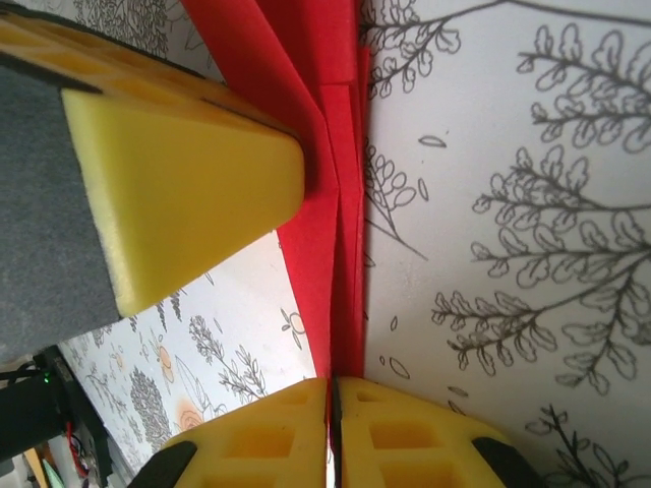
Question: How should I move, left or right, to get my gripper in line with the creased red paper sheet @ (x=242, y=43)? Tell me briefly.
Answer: The lateral correction needed for the creased red paper sheet @ (x=242, y=43) is to the left.

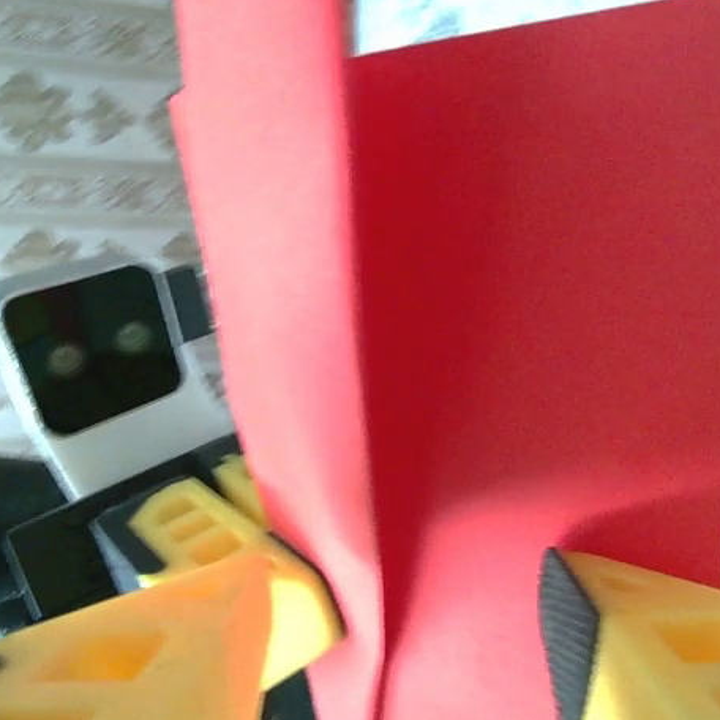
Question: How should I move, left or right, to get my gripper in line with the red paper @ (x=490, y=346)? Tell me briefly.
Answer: The lateral correction needed for the red paper @ (x=490, y=346) is to the right.

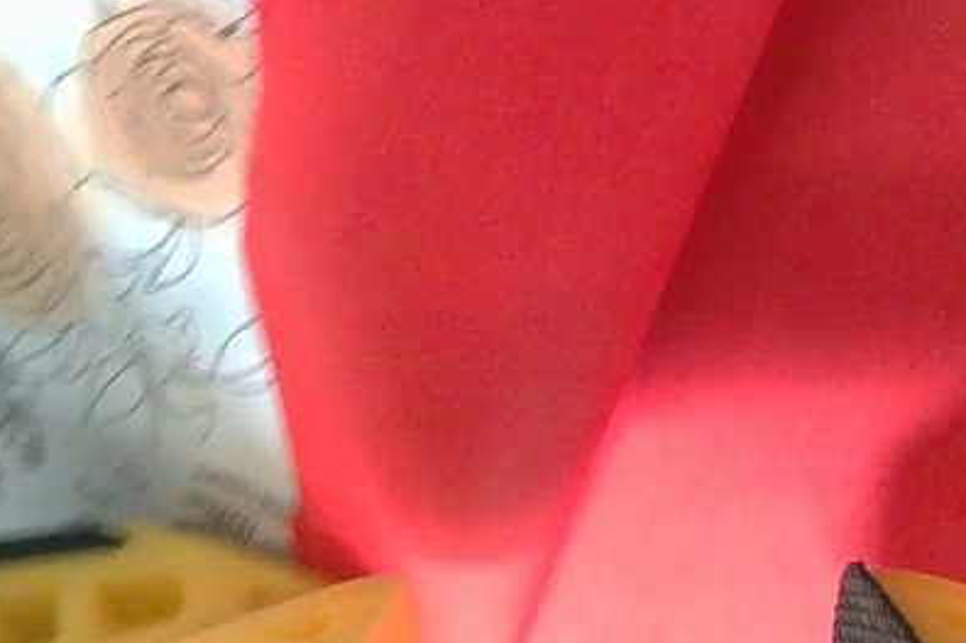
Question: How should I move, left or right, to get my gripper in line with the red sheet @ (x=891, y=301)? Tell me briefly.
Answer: The lateral correction needed for the red sheet @ (x=891, y=301) is to the right.

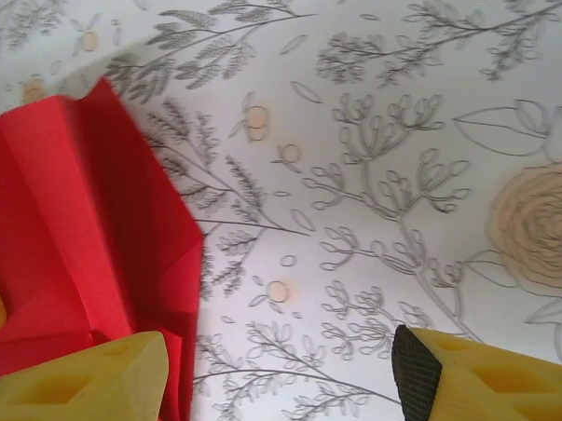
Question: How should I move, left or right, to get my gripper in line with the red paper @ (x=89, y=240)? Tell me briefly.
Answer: The lateral correction needed for the red paper @ (x=89, y=240) is to the left.

